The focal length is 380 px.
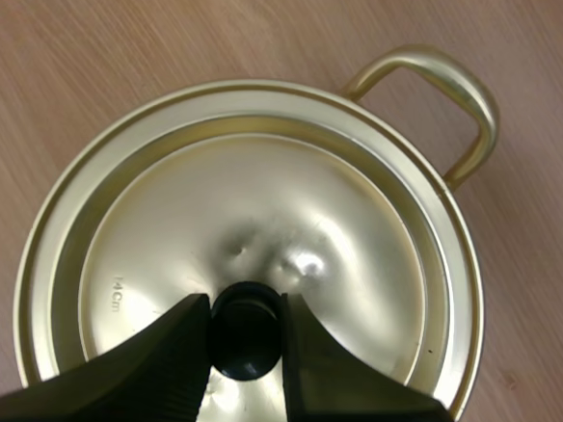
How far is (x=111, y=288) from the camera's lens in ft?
0.473

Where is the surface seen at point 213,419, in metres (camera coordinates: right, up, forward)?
(-0.025, -0.078, 0.139)

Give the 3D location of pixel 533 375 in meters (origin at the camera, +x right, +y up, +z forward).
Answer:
(0.140, -0.091, 0.204)

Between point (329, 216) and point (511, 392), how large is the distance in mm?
160

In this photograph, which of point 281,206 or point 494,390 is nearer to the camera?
point 281,206

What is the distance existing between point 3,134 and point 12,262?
2.78 inches

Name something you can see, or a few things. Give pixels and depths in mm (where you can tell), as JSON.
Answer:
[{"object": "looped handle", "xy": [453, 97]}, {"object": "lid", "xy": [261, 214], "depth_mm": 143}]

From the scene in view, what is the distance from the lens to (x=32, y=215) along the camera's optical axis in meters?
0.206

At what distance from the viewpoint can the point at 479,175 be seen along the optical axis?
0.673 feet

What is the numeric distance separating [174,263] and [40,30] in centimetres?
16.4

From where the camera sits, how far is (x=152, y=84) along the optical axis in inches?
8.12

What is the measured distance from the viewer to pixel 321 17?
206mm

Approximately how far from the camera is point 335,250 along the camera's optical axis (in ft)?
0.465

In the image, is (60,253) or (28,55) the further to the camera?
(28,55)

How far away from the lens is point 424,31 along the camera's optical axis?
0.206 m

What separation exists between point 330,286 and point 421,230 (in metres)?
0.040

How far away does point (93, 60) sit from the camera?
0.677 feet

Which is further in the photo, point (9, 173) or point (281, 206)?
point (9, 173)
